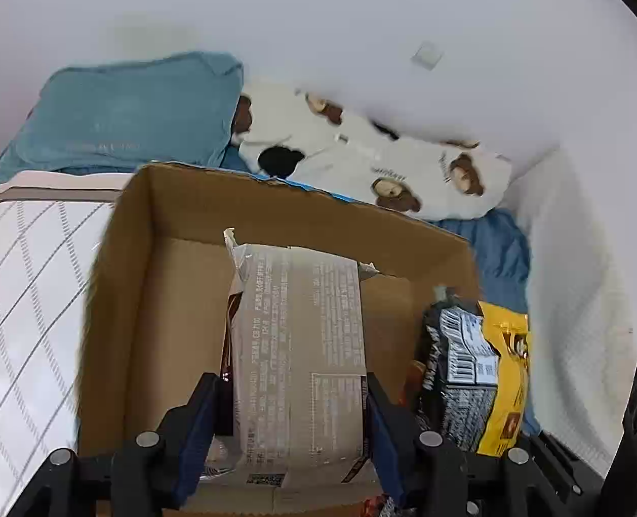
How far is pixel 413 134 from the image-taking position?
1.068 m

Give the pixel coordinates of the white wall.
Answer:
(335,15)

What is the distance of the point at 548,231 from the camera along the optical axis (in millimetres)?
990

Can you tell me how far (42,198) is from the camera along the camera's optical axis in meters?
0.260

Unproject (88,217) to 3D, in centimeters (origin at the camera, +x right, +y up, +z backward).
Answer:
(-24.8, 5.3, -27.3)

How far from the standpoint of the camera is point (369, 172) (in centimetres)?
96.3

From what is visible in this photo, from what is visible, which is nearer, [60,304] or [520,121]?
[60,304]

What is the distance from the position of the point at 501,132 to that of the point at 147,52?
4.159 feet

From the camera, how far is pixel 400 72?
0.847 metres

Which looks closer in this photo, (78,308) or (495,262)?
(78,308)

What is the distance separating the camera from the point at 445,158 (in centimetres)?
101.2

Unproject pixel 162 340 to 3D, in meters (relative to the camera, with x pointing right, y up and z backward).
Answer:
(-0.132, -0.068, -0.234)

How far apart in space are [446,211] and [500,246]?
0.320 metres

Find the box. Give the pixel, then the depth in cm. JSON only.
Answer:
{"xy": [143, 308], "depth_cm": 24.0}

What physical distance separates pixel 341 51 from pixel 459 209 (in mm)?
654

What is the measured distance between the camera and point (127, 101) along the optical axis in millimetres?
709

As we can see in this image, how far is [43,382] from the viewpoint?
0.610 feet

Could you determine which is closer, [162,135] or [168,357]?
[168,357]

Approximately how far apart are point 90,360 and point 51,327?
0.433 feet
